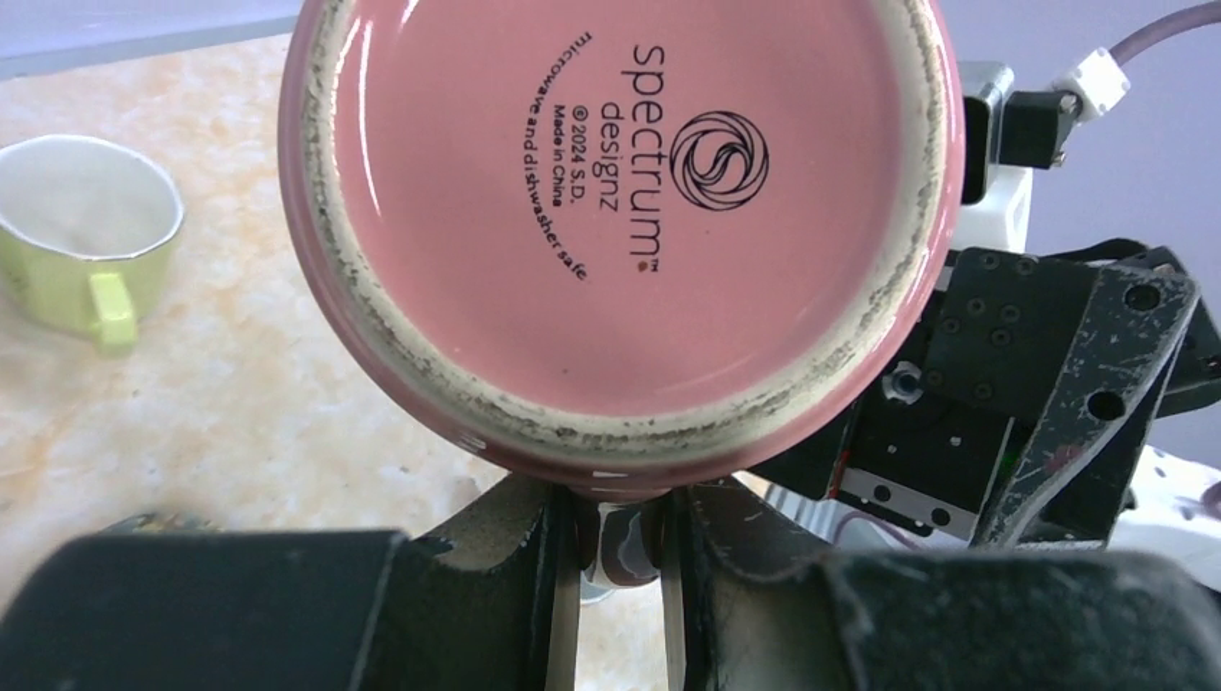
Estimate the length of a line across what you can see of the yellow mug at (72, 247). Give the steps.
True size ≈ 11.7 cm
Edge pixels: (49, 325), (104, 141)
Size in pixels = √((104 - 49)² + (325 - 141)²) = 192 px
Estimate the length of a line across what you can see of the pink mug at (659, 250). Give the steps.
True size ≈ 6.8 cm
Edge pixels: (297, 250), (945, 250)
Size in pixels = 945 - 297 = 648 px
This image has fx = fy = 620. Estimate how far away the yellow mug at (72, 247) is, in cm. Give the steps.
Depth = focal length × true size / size in pixels = 620 × 11.7 / 192 = 37.8 cm
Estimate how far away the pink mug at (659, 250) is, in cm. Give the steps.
Depth = focal length × true size / size in pixels = 620 × 6.8 / 648 = 6.5 cm
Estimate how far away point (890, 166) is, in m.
0.065
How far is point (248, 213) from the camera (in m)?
0.505
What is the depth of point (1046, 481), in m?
0.174
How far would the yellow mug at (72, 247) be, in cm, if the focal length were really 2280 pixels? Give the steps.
Depth = focal length × true size / size in pixels = 2280 × 11.7 / 192 = 138.9 cm
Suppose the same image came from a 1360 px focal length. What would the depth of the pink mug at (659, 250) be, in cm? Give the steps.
Depth = focal length × true size / size in pixels = 1360 × 6.8 / 648 = 14.3 cm
